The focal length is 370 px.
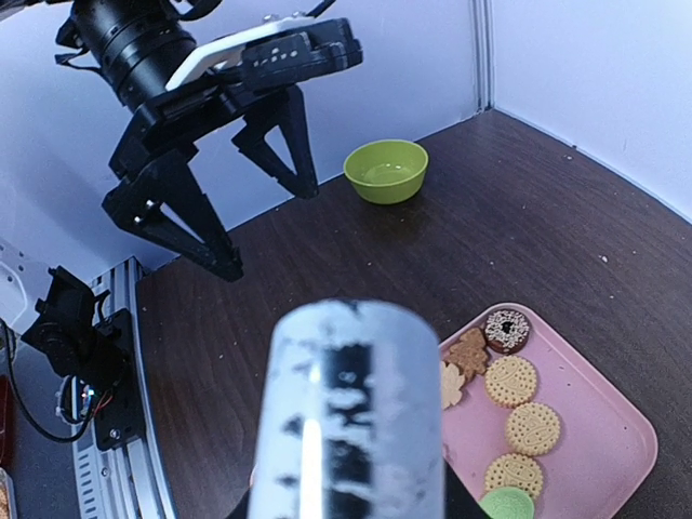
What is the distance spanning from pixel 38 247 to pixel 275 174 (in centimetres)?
48.4

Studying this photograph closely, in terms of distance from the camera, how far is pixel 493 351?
1.037 ft

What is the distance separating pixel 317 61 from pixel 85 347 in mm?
348

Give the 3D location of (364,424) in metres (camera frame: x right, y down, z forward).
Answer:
(0.002, 0.030, 0.060)

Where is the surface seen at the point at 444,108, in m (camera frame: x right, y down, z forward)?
(0.179, -0.284, 0.649)

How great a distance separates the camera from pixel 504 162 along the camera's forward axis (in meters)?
0.513

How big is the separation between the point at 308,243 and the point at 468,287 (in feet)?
0.684

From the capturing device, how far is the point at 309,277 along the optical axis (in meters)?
0.429

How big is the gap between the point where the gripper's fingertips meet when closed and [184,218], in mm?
129

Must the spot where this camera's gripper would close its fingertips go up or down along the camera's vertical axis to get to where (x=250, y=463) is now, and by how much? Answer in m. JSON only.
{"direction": "down", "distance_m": 0.133}

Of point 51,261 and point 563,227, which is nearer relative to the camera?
point 563,227

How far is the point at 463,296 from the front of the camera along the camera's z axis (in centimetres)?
36.9

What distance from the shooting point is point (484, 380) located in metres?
0.292

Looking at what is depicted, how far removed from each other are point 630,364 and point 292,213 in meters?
0.464

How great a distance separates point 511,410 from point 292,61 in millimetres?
300

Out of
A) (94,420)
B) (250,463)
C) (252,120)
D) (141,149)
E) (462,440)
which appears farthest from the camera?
(94,420)

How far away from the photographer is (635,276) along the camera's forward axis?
33.2 cm

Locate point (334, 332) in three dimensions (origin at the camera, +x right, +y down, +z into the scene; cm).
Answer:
(-0.3, 1.5, 7.3)

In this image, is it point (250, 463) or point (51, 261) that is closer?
point (250, 463)

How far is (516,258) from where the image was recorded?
1.271ft

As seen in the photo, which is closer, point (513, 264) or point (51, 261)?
point (513, 264)

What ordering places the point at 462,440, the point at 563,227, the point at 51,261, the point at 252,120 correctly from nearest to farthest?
the point at 252,120 → the point at 462,440 → the point at 563,227 → the point at 51,261

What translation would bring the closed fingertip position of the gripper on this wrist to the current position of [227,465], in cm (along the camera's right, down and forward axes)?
(-11.6, 13.9, 19.7)

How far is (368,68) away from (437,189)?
0.230m

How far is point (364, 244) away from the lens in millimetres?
449

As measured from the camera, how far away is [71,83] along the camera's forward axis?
343 millimetres

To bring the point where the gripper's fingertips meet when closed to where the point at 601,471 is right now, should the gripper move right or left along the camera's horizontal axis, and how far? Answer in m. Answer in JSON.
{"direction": "right", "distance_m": 0.203}
